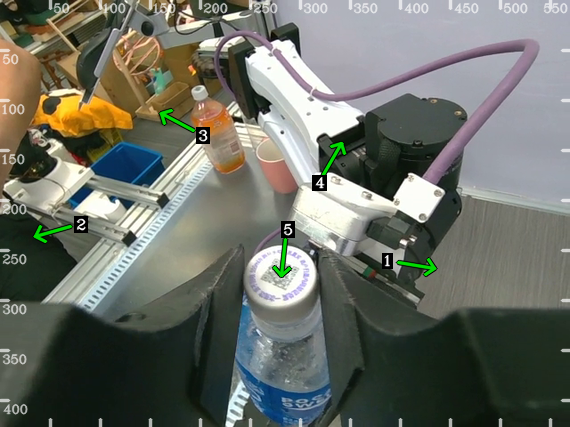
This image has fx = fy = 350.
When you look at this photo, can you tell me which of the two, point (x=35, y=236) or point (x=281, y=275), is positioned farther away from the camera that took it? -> Point (x=35, y=236) is deeper.
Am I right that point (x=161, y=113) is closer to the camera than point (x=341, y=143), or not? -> No.
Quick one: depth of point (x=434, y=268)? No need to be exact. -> Around 58 cm.
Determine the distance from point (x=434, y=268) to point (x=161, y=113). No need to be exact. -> They're about 239 cm apart.
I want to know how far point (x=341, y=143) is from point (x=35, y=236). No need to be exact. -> I get 89 cm.
